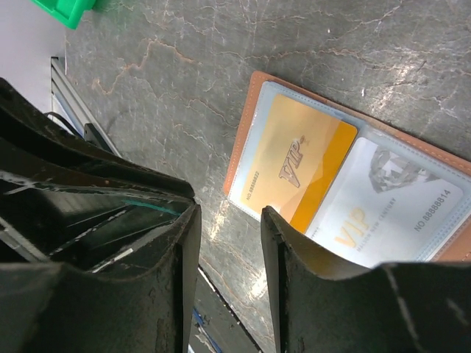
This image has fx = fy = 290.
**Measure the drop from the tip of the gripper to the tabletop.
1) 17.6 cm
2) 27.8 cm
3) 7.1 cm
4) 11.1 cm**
3)

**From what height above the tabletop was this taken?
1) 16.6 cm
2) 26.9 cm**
1)

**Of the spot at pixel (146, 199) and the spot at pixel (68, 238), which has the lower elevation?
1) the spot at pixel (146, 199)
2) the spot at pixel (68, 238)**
1)

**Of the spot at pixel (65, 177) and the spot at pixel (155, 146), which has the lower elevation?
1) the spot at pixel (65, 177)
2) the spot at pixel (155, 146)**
2)

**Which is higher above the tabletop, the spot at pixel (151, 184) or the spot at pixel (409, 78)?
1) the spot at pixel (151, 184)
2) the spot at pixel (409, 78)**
1)

